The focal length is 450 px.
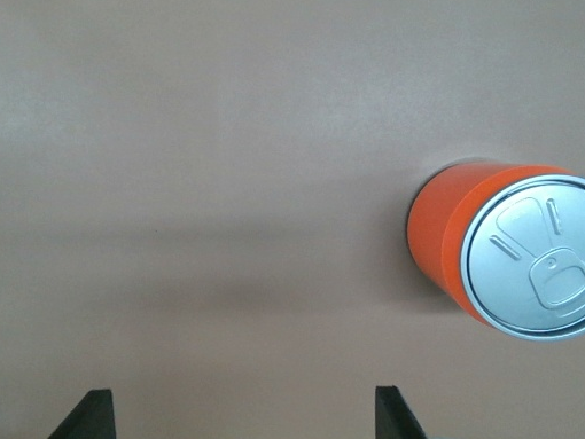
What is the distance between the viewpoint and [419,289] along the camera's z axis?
65.0cm

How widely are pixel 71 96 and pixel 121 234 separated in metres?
0.210

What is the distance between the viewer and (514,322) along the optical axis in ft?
1.451

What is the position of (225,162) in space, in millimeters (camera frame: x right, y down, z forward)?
(-96, -82, 634)

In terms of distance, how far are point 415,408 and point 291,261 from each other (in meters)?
0.298

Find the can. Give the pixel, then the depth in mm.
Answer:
[523,255], 432 mm

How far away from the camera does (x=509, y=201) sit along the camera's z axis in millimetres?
427

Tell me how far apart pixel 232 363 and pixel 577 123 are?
59.5 centimetres

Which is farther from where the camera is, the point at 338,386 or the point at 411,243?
the point at 338,386

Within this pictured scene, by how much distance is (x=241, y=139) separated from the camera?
2.062 ft

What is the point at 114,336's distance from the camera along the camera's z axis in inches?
26.76

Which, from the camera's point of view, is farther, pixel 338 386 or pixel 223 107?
pixel 338 386

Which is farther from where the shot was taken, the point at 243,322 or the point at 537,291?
the point at 243,322

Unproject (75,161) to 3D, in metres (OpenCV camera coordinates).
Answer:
(-0.320, -0.086, 0.641)

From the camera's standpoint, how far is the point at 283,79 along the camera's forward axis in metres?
0.614

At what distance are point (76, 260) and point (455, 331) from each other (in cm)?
58.1

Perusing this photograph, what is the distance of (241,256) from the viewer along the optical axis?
25.70 inches

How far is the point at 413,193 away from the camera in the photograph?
2.066 feet
